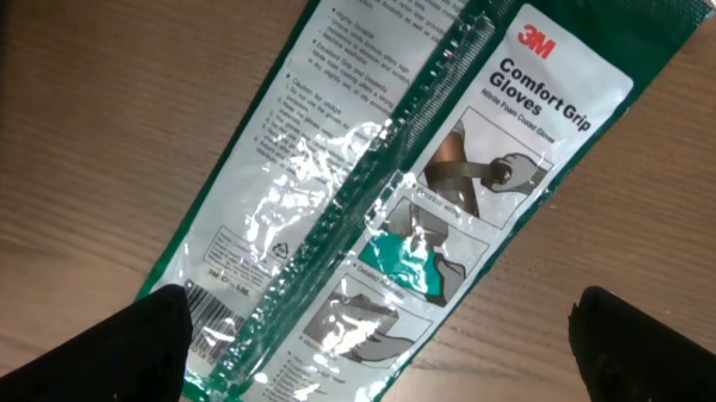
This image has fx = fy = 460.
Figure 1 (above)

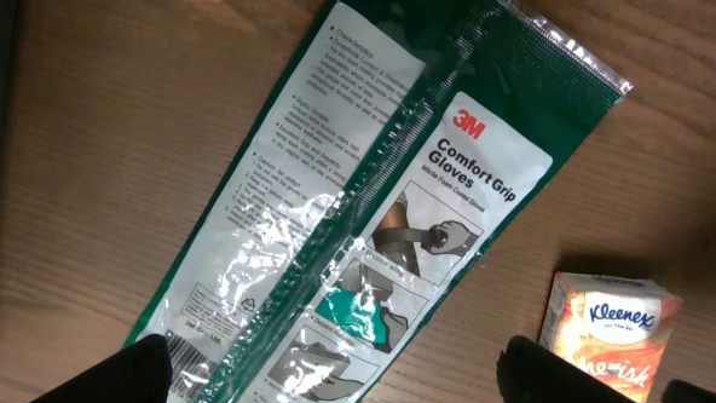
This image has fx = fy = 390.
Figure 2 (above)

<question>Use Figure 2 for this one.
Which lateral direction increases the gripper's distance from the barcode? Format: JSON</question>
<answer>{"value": "right"}</answer>
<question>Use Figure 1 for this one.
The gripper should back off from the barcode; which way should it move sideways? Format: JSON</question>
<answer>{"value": "right"}</answer>
